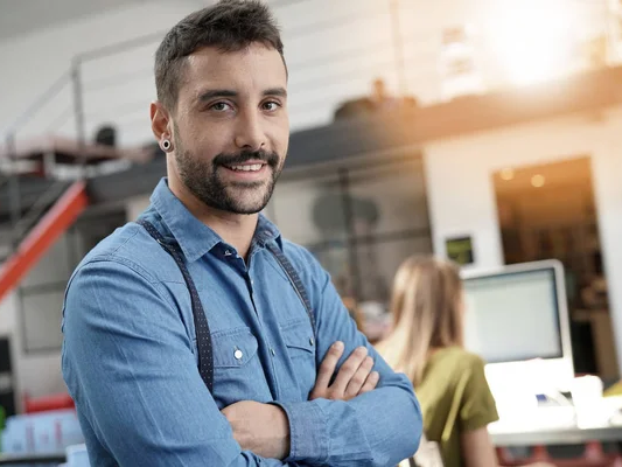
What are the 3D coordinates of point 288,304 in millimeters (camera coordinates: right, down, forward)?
(-38, 121, 1344)

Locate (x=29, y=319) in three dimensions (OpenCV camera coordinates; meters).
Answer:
(-3.63, 1.11, 10.14)

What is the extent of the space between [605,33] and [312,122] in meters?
3.64

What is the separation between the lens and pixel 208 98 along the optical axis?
121cm

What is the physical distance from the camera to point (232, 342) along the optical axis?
119 centimetres

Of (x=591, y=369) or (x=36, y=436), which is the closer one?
(x=36, y=436)

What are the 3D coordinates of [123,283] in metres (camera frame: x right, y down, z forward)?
(-0.27, 0.07, 1.11)

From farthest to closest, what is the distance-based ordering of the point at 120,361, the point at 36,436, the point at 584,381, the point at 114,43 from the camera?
the point at 114,43, the point at 36,436, the point at 584,381, the point at 120,361

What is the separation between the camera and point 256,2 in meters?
1.29

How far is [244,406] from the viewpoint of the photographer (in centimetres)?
117

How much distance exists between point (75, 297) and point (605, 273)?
19.7 ft

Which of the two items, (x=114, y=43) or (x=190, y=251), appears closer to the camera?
(x=190, y=251)

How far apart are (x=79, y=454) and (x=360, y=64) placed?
7.65 meters

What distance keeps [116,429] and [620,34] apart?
6.02 meters

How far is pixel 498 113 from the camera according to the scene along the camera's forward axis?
5786 mm

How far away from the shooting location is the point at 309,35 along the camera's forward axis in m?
9.16

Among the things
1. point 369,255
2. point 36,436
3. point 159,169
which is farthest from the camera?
point 369,255

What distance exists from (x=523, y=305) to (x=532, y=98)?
3.17 meters

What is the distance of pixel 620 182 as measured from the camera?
20.5ft

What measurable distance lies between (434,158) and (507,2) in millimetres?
2149

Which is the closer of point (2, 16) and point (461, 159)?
point (461, 159)

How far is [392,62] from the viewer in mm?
8589

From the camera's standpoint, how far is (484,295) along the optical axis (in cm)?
290
